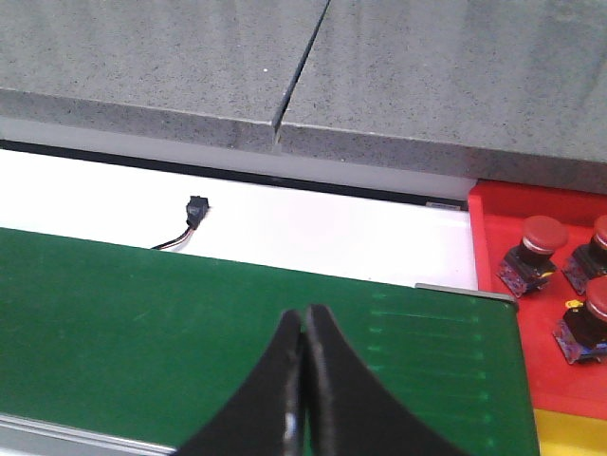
| TCP lateral offset to the red tray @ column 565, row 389 | right: 21.2 cm |
| sideways offset of the red button @ column 544, row 232 from fingertips | right: 20.4 cm |
| hand-cam up/down offset from the tool axis to the red tray | down: 19.5 cm |
